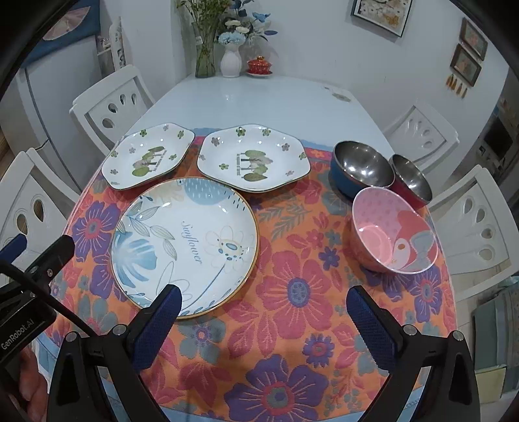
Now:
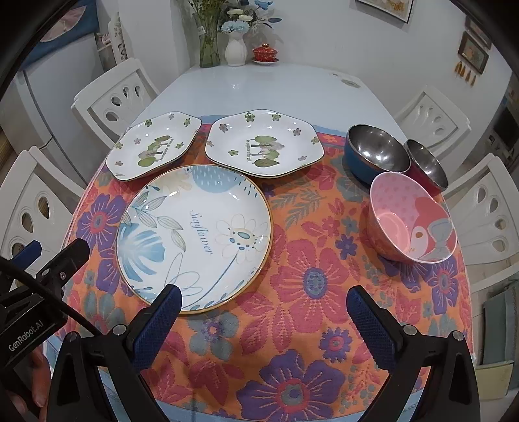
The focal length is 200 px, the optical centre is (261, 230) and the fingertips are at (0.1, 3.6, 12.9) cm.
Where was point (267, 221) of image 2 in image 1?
[254, 234]
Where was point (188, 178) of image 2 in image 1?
[180, 190]
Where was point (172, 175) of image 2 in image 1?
[165, 187]
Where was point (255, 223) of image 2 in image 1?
[242, 235]
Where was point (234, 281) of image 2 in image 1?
[221, 289]
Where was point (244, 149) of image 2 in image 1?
[234, 163]
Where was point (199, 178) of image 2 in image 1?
[191, 190]
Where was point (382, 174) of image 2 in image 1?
[365, 189]
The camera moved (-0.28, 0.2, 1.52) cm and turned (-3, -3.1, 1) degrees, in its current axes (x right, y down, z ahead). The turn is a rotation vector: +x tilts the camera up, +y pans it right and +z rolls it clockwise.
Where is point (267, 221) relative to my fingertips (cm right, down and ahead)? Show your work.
Match in image 1: (254, 234)
Lens distortion: small
With the camera's turn undone = (254, 234) rotated by (3, 3.1, -1) degrees = (265, 224)
Shift in y = 224 - 221 = 3 px, too small to triangulate
Depth by eye ≈ 22.9 cm
Right of the camera = (x - centre x) × depth / focal length = (267 - 261) × 22.9 / 200 = 0.7 cm
Down from the camera = (y - centre y) × depth / focal length = (221 - 230) × 22.9 / 200 = -1.0 cm
From the fingertips = (right, down, depth) - fingertips = (0.7, -1.0, 22.9) - (0.1, 3.6, 12.9) = (0.6, -4.6, 10.0) cm
Would closing now pinch that exact spot? no
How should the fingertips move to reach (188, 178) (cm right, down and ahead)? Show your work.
Match in image 1: (180, 190)
Lens distortion: small
With the camera's turn undone = (180, 190) rotated by (3, 3.1, -1) degrees = (191, 181)
Shift in x = 191 - 188 = 3 px, too small to triangulate
Depth by eye ≈ 26.9 cm
Right of the camera ≈ -10.5 cm
Down from the camera ≈ -7.5 cm
From the fingertips = (right, down, depth) - fingertips = (-10.5, -7.5, 26.9) - (0.1, 3.6, 12.9) = (-10.6, -11.1, 14.0) cm
Would closing now pinch that exact spot? no
